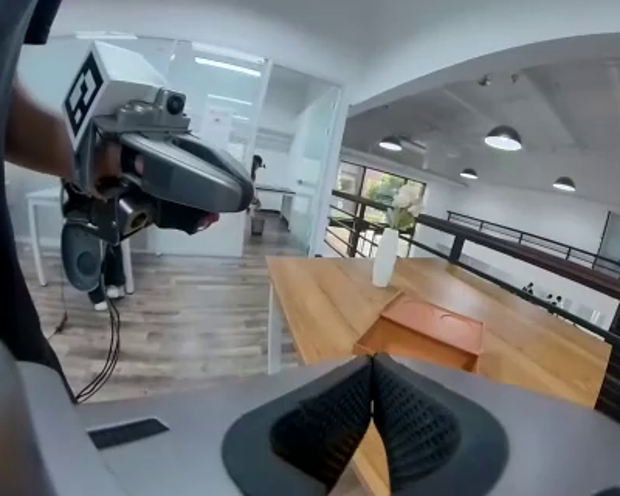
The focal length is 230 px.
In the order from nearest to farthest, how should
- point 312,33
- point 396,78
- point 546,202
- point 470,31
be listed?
point 470,31 < point 396,78 < point 312,33 < point 546,202

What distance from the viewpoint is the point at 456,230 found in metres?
1.368

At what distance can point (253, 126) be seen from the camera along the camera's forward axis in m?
3.077

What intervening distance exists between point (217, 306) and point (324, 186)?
2275 mm

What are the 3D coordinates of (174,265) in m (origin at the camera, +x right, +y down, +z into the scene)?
(-1.699, 0.225, 2.881)

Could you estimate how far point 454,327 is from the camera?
51.4 cm

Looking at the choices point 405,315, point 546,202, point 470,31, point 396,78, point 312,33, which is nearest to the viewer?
point 405,315

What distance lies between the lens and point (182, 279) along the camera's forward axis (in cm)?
260.1

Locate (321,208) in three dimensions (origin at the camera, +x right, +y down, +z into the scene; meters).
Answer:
(0.172, -0.619, 3.668)

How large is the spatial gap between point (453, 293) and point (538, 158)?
710.3 cm

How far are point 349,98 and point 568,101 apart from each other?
14.482 ft

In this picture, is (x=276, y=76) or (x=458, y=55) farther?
(x=276, y=76)

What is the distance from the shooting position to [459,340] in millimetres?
476

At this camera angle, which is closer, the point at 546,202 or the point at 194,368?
the point at 194,368

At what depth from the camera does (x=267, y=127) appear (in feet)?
14.884

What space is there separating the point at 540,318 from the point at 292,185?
465.4 cm

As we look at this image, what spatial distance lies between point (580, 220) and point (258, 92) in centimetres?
793.3

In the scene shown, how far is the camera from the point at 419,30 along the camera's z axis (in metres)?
1.784

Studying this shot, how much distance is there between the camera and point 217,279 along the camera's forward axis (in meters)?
2.735

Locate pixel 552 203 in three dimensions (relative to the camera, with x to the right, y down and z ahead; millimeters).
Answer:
(6630, -1224, 4228)

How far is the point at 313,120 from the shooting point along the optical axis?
152.80 inches

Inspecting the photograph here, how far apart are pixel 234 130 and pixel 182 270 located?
1898mm

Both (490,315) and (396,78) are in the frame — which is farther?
(396,78)
